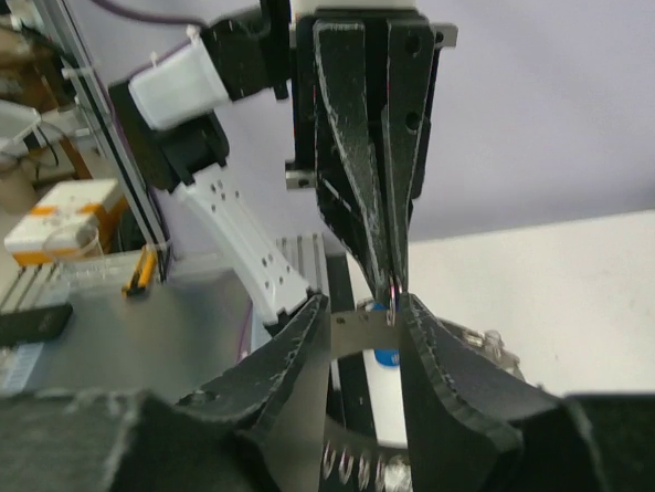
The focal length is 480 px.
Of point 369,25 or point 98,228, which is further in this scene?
point 98,228

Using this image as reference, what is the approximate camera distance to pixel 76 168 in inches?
102.10

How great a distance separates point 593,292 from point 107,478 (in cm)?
84.0

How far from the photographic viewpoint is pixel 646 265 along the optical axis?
0.768 metres

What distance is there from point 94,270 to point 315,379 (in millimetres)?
946

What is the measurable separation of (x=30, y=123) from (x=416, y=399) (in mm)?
562

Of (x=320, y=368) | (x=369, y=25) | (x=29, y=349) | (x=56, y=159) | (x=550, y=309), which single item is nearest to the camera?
(x=320, y=368)

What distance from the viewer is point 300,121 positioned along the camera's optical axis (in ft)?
0.801

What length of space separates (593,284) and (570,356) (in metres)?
0.164

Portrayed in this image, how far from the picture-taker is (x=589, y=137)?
82.9 centimetres

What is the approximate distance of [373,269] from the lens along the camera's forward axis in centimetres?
21.0

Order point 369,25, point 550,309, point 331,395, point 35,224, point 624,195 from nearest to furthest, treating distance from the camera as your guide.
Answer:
1. point 369,25
2. point 331,395
3. point 550,309
4. point 624,195
5. point 35,224

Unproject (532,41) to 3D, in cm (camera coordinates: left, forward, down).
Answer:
(-32.2, 71.6, -32.0)

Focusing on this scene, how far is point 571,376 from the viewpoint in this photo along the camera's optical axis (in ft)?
2.070

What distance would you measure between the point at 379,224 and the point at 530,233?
0.750 metres

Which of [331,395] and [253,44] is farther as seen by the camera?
[331,395]

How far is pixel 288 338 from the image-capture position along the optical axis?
0.344ft

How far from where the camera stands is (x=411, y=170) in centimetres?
21.7

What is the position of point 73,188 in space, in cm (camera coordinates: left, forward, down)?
(74.9, 147.3, -17.0)

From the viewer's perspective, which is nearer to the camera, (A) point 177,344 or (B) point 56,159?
(A) point 177,344

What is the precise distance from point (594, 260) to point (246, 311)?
605mm

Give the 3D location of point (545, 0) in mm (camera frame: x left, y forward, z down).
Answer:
(-324, 678, -365)

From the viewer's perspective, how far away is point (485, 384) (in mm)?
77
